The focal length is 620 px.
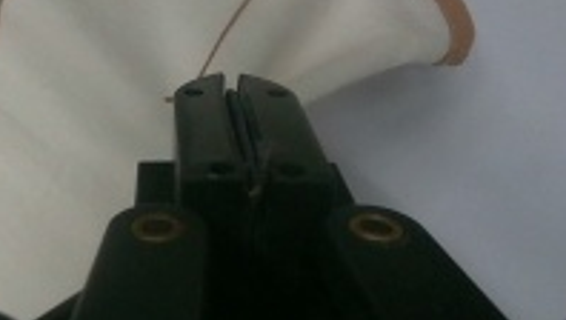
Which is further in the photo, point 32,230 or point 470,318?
point 32,230

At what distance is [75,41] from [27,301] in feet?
0.20

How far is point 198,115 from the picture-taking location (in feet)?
0.30

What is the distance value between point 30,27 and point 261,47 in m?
0.06

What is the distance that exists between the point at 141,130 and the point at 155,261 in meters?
0.07

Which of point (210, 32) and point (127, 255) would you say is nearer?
point (127, 255)

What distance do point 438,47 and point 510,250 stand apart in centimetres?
5.1

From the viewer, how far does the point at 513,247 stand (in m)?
0.15

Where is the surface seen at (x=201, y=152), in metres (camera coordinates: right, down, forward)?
(-0.011, -0.001, 0.083)

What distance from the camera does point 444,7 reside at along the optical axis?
170 millimetres

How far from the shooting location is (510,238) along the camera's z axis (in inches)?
6.09

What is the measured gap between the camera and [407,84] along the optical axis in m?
0.16

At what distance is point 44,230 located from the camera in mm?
118

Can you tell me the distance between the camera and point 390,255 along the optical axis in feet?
0.23

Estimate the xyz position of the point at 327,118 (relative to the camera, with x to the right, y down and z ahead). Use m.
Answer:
(0.010, -0.010, 0.152)

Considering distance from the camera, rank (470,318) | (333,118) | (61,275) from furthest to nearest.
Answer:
(333,118) > (61,275) > (470,318)

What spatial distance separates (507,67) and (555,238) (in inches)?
1.72

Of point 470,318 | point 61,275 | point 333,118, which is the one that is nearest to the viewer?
point 470,318

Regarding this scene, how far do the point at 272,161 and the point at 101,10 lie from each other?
8.6cm

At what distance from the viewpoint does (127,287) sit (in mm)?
62

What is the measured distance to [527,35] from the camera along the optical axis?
0.573ft

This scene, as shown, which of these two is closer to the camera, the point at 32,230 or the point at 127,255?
the point at 127,255

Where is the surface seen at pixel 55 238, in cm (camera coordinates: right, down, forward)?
(-4.4, 1.5, 11.7)
